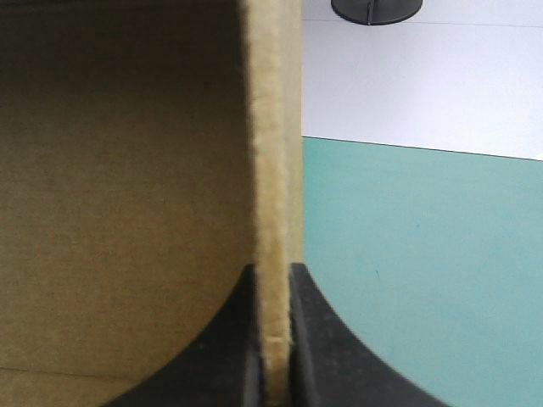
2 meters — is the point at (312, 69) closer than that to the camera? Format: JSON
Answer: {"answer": true}
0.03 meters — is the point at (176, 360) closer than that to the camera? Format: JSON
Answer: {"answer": false}
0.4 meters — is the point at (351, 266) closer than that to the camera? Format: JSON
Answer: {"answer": false}
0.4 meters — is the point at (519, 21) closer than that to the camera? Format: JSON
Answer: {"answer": false}
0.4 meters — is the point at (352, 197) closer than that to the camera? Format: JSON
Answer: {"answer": false}
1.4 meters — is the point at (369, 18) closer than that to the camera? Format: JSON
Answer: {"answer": true}
